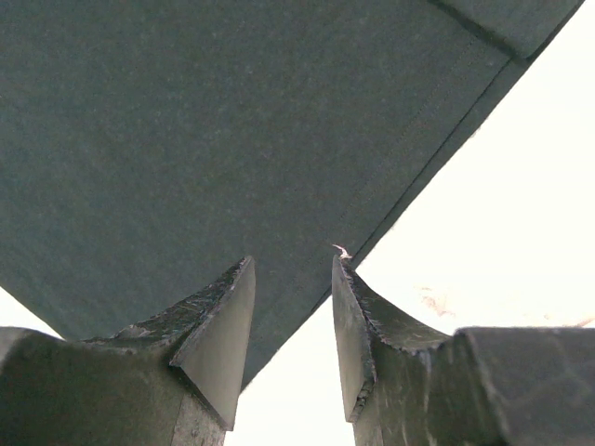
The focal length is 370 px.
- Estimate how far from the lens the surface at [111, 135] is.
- around 24.0 centimeters
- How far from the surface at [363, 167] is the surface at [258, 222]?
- around 7.4 centimeters
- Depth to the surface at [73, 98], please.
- around 23.9 centimeters
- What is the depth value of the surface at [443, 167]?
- around 20.9 centimeters
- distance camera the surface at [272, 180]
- around 22.7 centimeters
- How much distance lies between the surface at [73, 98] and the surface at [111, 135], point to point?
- around 3.5 centimeters
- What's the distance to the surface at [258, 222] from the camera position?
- around 23.5 centimeters
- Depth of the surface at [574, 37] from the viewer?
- around 18.4 centimeters
